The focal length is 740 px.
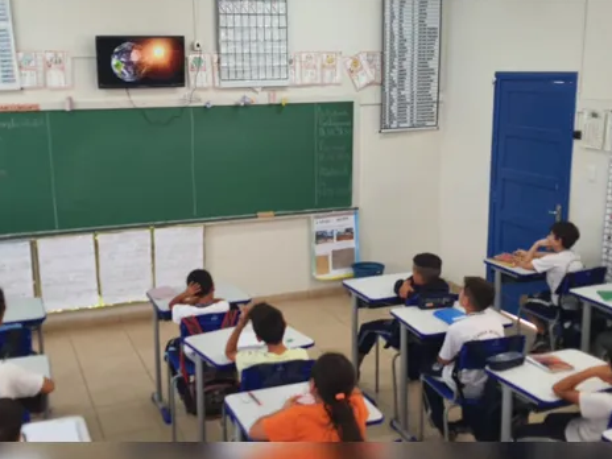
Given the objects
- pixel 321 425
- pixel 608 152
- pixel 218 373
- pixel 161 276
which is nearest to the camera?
pixel 321 425

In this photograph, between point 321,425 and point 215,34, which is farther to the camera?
point 215,34

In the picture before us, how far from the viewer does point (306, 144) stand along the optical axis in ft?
22.1

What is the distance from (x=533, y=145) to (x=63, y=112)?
3824 mm

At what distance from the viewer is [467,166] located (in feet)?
23.0

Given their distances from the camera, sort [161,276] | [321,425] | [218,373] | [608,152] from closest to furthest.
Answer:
1. [321,425]
2. [218,373]
3. [608,152]
4. [161,276]

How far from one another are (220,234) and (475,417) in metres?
3.45

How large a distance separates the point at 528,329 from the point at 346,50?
2886 millimetres

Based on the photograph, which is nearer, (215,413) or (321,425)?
(321,425)

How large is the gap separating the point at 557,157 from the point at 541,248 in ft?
2.43

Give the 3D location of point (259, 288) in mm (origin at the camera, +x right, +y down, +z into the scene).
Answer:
(-432, 540, 6849)

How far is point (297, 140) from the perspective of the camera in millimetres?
6696

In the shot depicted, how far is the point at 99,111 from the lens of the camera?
596cm

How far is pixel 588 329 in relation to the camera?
490 centimetres

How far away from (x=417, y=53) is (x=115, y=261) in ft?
10.9

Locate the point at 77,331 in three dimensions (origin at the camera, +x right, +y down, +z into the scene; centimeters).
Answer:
(-191, 85, 619)

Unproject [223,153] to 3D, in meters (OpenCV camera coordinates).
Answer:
(-0.72, -0.66, 6.47)

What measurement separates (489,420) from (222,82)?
149 inches

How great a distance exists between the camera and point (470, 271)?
7.10 metres

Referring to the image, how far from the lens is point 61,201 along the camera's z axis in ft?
19.7

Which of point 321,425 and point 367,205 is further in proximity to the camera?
point 367,205

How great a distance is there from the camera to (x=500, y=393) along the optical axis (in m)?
3.65

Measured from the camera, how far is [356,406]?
9.70 ft
